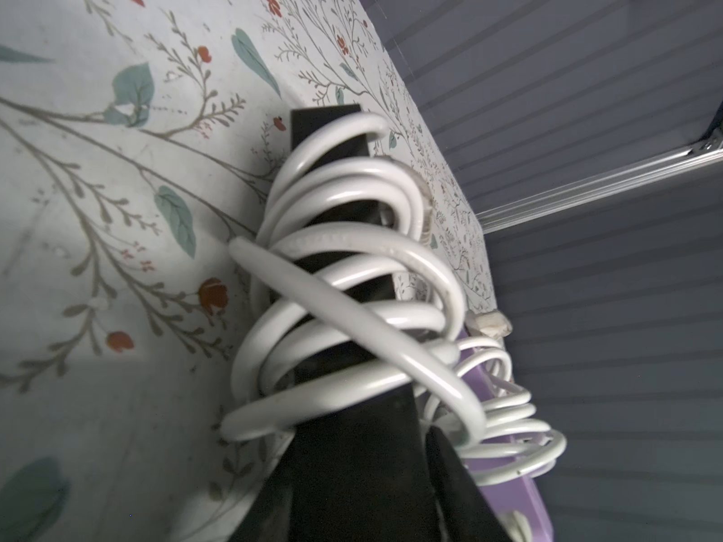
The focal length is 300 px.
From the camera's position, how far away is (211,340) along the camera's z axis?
0.336ft

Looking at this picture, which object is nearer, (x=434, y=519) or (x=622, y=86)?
(x=434, y=519)

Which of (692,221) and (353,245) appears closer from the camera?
(353,245)

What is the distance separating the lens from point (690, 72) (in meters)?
0.44

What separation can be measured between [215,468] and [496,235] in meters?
0.78

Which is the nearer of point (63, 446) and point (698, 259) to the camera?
point (63, 446)

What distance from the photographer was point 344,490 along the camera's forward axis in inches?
2.50

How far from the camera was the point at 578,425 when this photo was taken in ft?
1.84

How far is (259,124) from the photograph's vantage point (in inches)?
5.70

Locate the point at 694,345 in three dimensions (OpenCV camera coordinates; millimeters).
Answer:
(570, 119, 508)

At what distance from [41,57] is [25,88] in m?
0.01

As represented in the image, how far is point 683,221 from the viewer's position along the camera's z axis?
1.853 feet

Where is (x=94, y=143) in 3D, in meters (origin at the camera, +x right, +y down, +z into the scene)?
(-0.074, -0.033, 0.086)

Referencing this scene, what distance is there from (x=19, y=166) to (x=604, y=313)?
767 millimetres

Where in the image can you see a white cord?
(345, 290)

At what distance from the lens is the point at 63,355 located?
0.236 ft

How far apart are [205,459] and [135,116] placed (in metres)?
0.10

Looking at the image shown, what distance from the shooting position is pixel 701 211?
555mm
